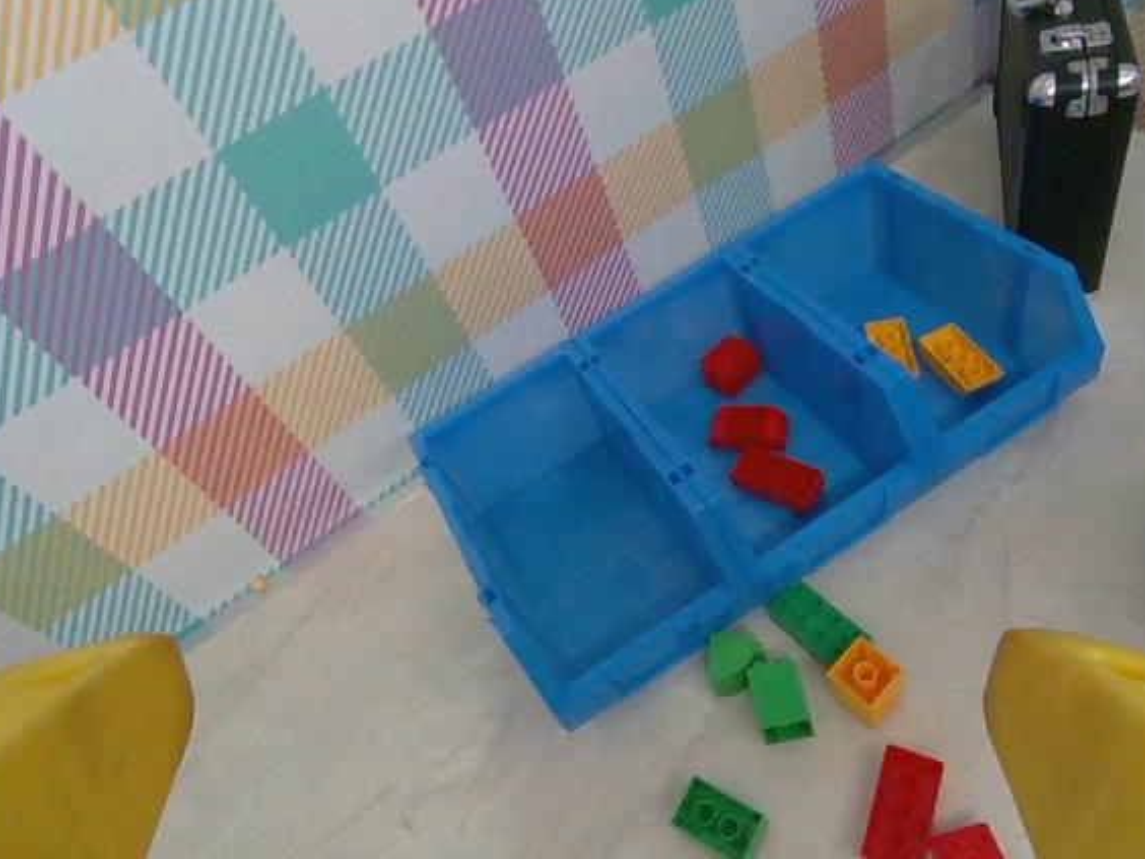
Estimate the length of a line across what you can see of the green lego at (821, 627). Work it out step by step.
True size ≈ 5.3 cm
Edges: (783, 594), (845, 649)
Size in the image = √((845 - 783)² + (649 - 594)²) = 83 px
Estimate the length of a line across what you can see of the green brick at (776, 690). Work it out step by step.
True size ≈ 4.6 cm
Edges: (770, 664), (789, 739)
Size in the image = √((789 - 770)² + (739 - 664)²) = 77 px
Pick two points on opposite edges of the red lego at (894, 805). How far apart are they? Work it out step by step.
True size ≈ 3.2 cm
Edges: (873, 800), (932, 814)
Size in the image = √((932 - 873)² + (814 - 800)²) = 61 px
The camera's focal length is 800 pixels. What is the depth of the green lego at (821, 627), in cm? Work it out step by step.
Depth = focal length × true size / size in the image = 800 × 5.3 / 83 = 51.1 cm
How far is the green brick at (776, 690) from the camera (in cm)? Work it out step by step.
Depth = focal length × true size / size in the image = 800 × 4.6 / 77 = 47.8 cm
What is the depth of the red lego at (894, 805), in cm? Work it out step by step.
Depth = focal length × true size / size in the image = 800 × 3.2 / 61 = 42.0 cm
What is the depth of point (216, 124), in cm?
53.7
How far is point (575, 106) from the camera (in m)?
0.67
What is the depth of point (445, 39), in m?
0.59
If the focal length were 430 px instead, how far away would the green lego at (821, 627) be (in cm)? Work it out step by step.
Depth = focal length × true size / size in the image = 430 × 5.3 / 83 = 27.5 cm
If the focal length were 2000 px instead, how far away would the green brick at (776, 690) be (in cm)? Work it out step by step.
Depth = focal length × true size / size in the image = 2000 × 4.6 / 77 = 119.5 cm
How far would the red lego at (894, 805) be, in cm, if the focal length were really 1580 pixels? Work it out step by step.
Depth = focal length × true size / size in the image = 1580 × 3.2 / 61 = 82.9 cm
